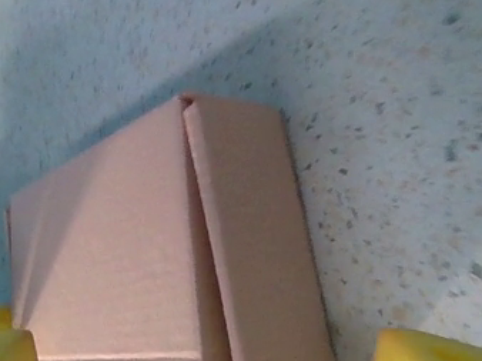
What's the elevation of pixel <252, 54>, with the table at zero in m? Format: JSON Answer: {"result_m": 0.000}
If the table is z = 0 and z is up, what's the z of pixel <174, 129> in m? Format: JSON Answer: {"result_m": 0.044}
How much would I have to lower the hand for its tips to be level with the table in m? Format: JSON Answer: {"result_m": 0.088}
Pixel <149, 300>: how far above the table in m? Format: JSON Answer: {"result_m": 0.048}
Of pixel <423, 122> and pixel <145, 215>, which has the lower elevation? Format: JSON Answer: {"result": "pixel <423, 122>"}
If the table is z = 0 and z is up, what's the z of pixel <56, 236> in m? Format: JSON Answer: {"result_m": 0.044}
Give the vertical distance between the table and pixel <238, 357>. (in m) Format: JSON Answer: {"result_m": 0.042}
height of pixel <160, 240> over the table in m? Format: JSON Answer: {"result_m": 0.046}
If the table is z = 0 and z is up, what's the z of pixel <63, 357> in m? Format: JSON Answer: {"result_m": 0.048}
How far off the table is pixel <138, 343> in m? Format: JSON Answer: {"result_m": 0.049}
